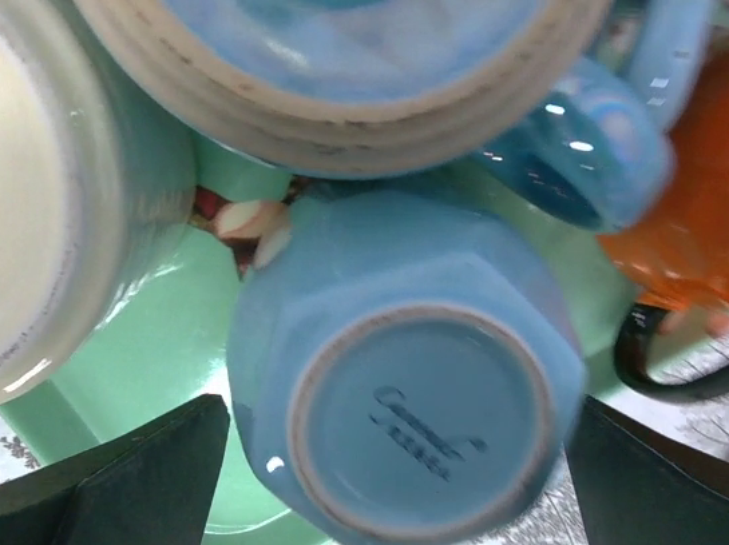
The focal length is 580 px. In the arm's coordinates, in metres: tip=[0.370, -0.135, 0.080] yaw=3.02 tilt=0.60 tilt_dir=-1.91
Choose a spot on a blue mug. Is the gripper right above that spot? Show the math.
Blue mug: pixel (404, 364)
Going straight down, the gripper lands at: (397, 398)
Error right in the picture ≈ -0.005 m
Error up in the picture ≈ 0.027 m
Picture right, in the arm's axes = (cos(yaw), sin(yaw)) = (cos(3.02), sin(3.02)) = (-0.993, 0.121)
Picture up, in the arm's axes = (-sin(yaw), cos(yaw)) = (-0.121, -0.993)
Move = error right × picture right + error up × picture up = -0.005 × (-0.993, 0.121) + 0.027 × (-0.121, -0.993) = (0.002, -0.027) m
Target = tip + move = (0.370, -0.135) + (0.002, -0.027) = (0.372, -0.162) m
Distance to move = √(0.002² + (-0.027)²) = 0.027 m
Lined up (within 0.02 m)? 0.027 ≥ 0.02, so no
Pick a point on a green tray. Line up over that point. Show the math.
Green tray: pixel (149, 364)
Going straight down, the gripper lands at: (397, 398)
Error right in the picture ≈ -0.081 m
Error up in the picture ≈ -0.011 m (as if seen from straight overhead; perspective puts the point's pixel above the landing spot)
Picture right, in the arm's axes = (cos(yaw), sin(yaw)) = (cos(3.02), sin(3.02)) = (-0.993, 0.121)
Picture up, in the arm's axes = (-sin(yaw), cos(yaw)) = (-0.121, -0.993)
Move = error right × picture right + error up × picture up = -0.081 × (-0.993, 0.121) + (-0.011) × (-0.121, -0.993) = (0.082, 0.001) m
Target = tip + move = (0.370, -0.135) + (0.082, 0.001) = (0.452, -0.134) m
Distance to move = √(0.082² + 0.001²) = 0.082 m
Already lined up (within 0.02 m)? 0.082 ≥ 0.02, so no
